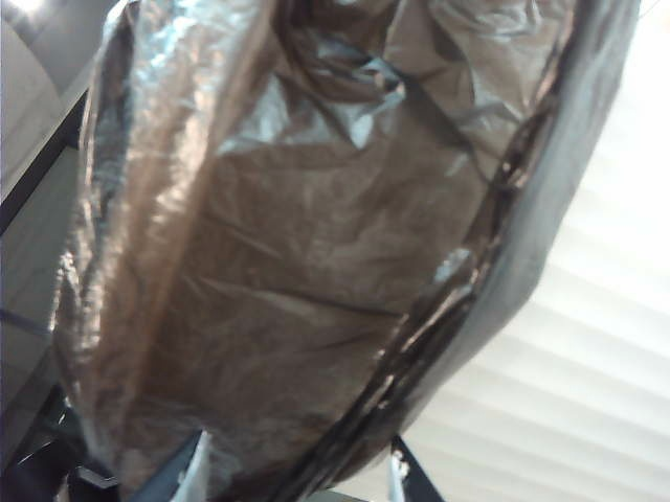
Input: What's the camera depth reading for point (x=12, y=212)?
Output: 267.1 centimetres, roughly.
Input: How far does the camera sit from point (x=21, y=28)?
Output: Point (x=21, y=28) sits about 243.0 centimetres away.
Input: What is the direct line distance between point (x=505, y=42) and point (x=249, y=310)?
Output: The distance is about 6.4 centimetres.
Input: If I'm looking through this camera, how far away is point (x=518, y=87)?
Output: About 7.9 centimetres.
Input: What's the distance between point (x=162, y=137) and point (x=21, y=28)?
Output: It's about 305.8 centimetres.
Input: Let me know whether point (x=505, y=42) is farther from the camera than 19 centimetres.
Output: no
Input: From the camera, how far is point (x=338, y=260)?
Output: Approximately 8.6 centimetres.
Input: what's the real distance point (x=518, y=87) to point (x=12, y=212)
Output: Straight line: 320.1 centimetres.
